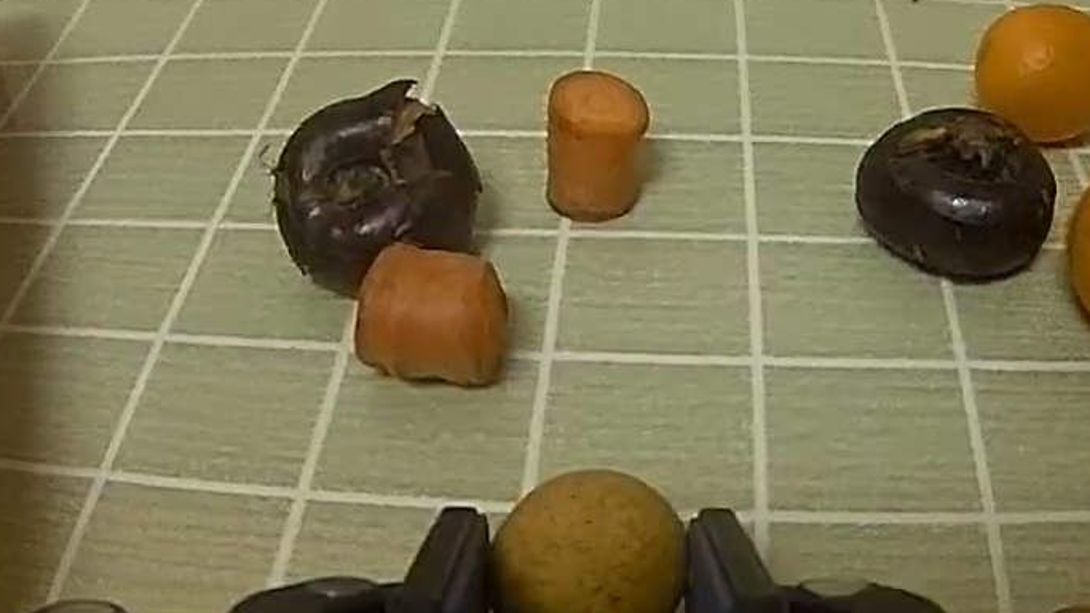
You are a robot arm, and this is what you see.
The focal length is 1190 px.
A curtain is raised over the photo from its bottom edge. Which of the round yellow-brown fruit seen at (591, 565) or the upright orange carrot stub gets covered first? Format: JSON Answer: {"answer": "the round yellow-brown fruit"}
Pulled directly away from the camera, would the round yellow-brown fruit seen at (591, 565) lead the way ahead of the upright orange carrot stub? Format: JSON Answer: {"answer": "no"}
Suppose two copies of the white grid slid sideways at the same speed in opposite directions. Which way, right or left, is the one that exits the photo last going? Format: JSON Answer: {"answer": "left"}
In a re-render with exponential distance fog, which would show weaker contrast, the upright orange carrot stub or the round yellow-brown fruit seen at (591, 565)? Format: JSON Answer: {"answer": "the upright orange carrot stub"}
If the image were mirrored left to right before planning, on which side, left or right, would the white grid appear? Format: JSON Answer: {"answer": "left"}
